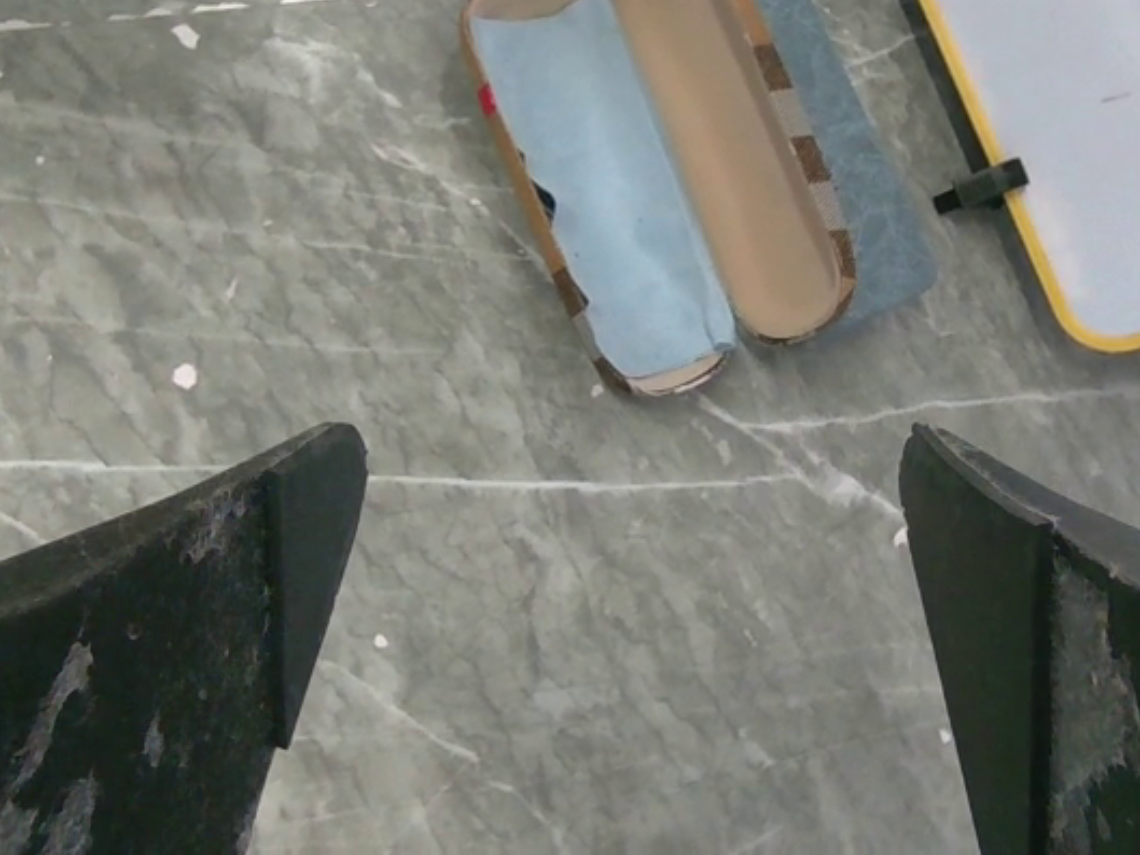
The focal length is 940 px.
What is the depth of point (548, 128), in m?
0.32
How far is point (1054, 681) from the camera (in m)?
0.09
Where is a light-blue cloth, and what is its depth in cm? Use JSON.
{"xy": [572, 95], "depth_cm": 33.1}
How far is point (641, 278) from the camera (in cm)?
32.3
